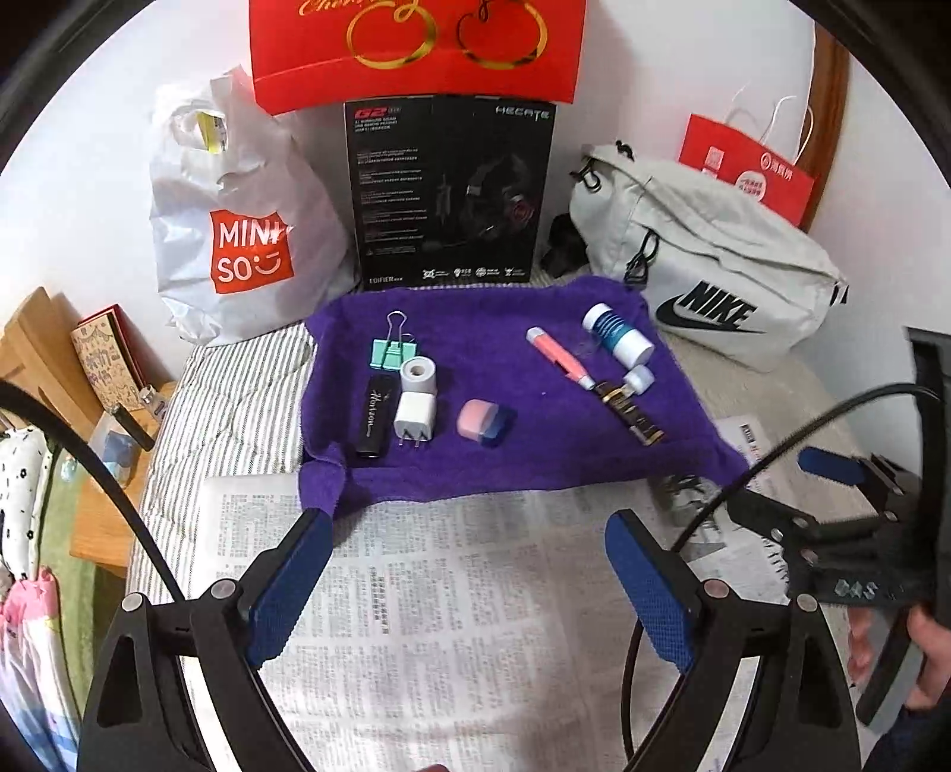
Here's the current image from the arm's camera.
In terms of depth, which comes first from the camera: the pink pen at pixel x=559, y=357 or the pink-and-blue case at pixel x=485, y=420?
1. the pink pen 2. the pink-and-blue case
2. the pink-and-blue case
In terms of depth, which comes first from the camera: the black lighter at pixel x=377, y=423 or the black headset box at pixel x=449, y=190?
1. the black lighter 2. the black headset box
1. the black lighter
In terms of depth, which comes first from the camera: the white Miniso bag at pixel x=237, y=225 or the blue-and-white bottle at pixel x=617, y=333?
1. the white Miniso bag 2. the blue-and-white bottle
1. the white Miniso bag
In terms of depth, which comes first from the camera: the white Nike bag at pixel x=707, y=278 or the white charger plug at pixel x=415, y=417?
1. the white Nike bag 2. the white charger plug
2. the white charger plug
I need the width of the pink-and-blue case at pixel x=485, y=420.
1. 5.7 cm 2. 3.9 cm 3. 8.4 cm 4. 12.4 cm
2. 3.9 cm
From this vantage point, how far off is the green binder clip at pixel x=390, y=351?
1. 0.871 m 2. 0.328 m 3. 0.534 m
2. 0.328 m
